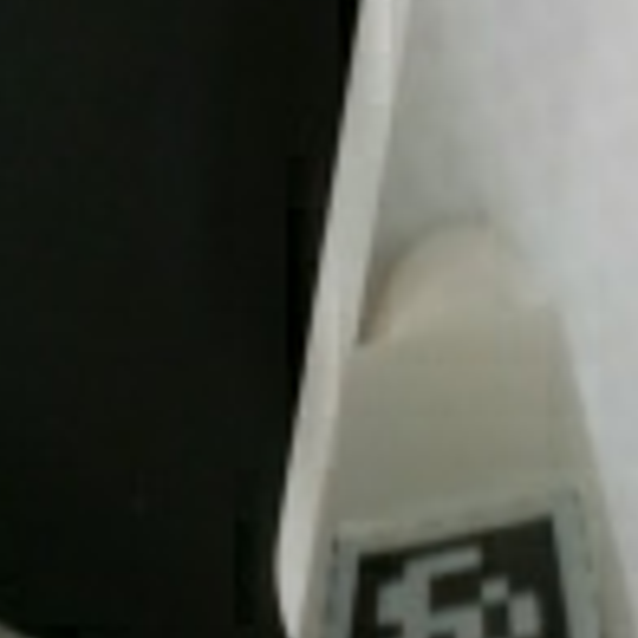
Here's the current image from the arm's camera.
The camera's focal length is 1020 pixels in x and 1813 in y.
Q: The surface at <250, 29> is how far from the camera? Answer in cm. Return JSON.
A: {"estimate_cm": 17.8}
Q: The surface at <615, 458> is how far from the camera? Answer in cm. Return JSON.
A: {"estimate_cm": 18.2}
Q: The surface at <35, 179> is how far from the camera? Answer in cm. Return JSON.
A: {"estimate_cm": 18.6}
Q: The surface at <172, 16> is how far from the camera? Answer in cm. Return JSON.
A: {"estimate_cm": 17.9}
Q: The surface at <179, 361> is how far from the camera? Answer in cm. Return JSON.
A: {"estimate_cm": 18.8}
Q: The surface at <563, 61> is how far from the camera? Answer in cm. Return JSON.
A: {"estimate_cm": 17.3}
